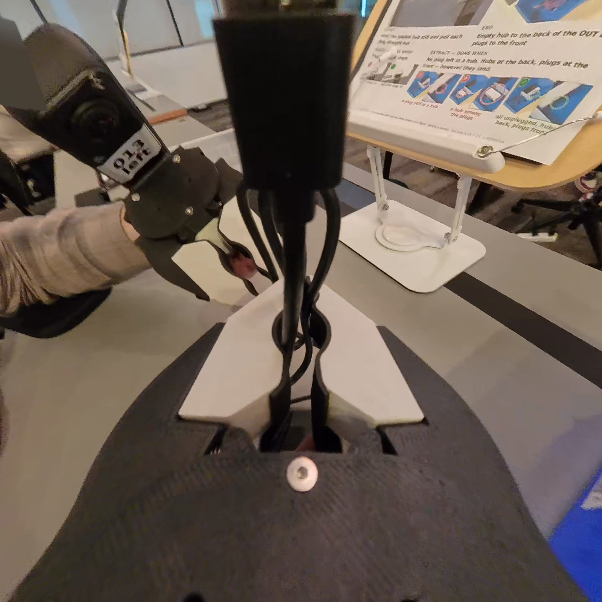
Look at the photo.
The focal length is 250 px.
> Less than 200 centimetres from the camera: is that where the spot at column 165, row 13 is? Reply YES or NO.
NO
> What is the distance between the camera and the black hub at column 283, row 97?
The black hub at column 283, row 97 lies at roughly 4.5 centimetres from the camera.
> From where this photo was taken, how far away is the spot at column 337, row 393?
The distance from the camera to the spot at column 337, row 393 comes out to 7.0 centimetres.
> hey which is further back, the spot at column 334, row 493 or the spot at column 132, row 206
Given the spot at column 334, row 493 and the spot at column 132, row 206, the farther one from the lens is the spot at column 132, row 206.
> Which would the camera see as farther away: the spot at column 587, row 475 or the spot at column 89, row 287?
Of the pair the spot at column 587, row 475 and the spot at column 89, row 287, the one farther out is the spot at column 89, row 287.
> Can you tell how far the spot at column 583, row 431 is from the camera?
The estimated depth of the spot at column 583, row 431 from the camera is 23.7 centimetres.
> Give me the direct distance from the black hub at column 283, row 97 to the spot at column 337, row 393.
The direct distance between the black hub at column 283, row 97 and the spot at column 337, row 393 works out to 6.8 centimetres.
